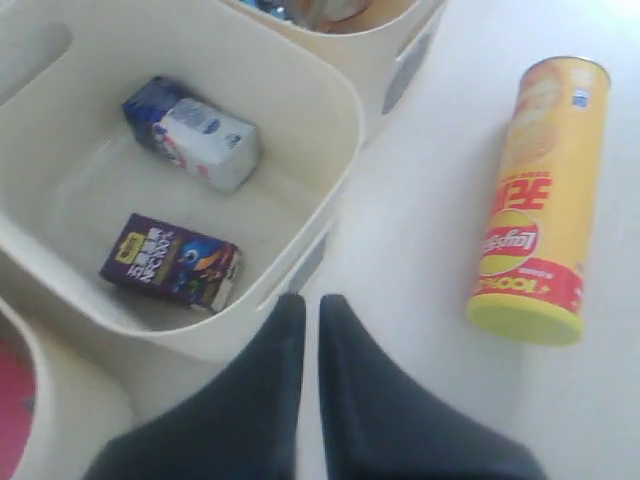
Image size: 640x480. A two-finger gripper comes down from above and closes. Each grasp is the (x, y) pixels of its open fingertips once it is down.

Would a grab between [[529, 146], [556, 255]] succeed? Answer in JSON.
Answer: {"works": false, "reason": "too_narrow"}

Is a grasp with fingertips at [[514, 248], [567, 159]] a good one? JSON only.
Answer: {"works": false, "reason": "too_narrow"}

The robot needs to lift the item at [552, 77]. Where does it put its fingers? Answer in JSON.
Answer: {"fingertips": [[486, 175], [602, 204]]}

